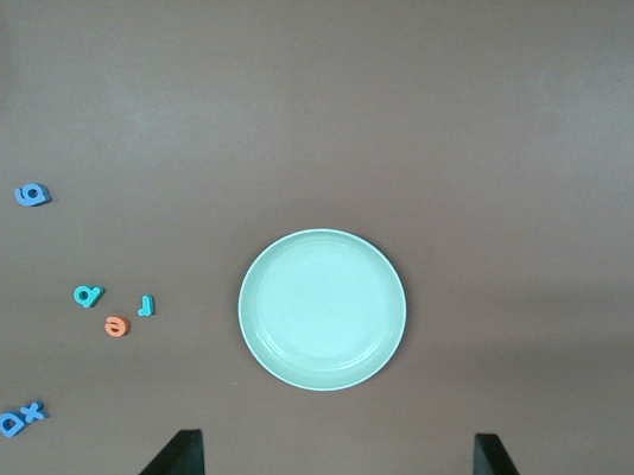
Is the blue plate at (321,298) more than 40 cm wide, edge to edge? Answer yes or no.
No
